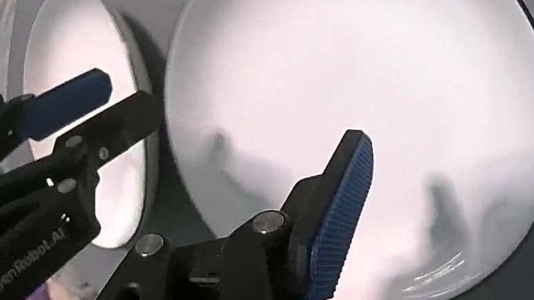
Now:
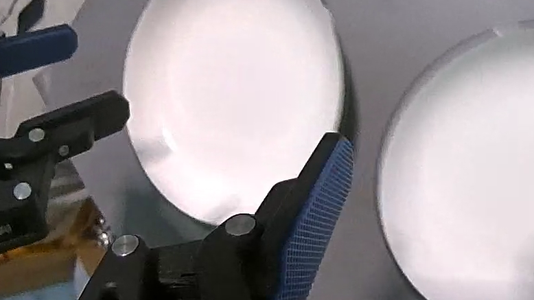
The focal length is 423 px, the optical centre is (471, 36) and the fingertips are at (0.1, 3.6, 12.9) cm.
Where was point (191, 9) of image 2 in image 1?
[57, 56]
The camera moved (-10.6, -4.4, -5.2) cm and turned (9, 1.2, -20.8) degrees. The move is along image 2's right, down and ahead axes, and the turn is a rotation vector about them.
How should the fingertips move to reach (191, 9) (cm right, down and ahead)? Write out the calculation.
Same point in image 1: (57, 56)
Lens distortion: too large to triangulate
Estimated depth ≈ 24.5 cm
Right of the camera ≈ -19.2 cm
Down from the camera ≈ -1.8 cm
Offset = (right, down, depth) − fingertips = (-19.2, -1.8, 24.5) − (0.1, 3.6, 12.9) = (-19.3, -5.4, 11.6) cm
Between the fingers? no
